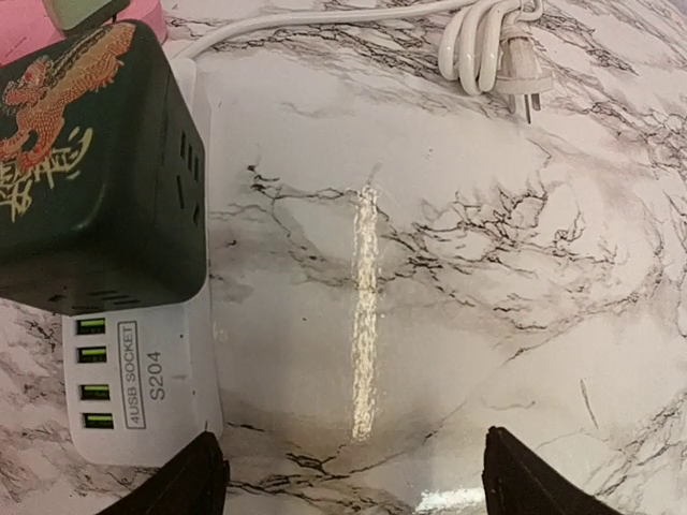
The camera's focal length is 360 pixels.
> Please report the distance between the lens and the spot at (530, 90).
5.9 inches
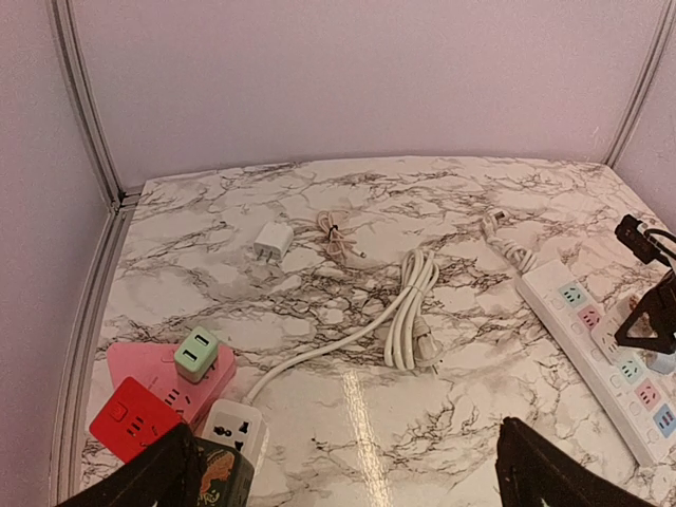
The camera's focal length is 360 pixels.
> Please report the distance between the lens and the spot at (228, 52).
18.2 inches
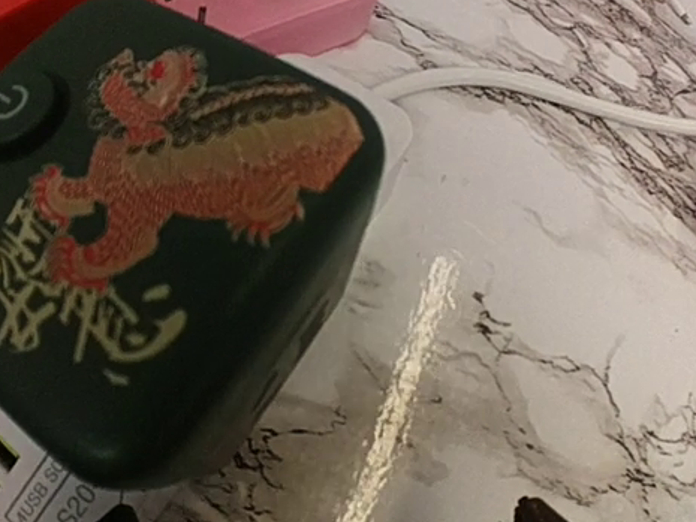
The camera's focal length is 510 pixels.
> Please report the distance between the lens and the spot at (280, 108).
2.5 inches
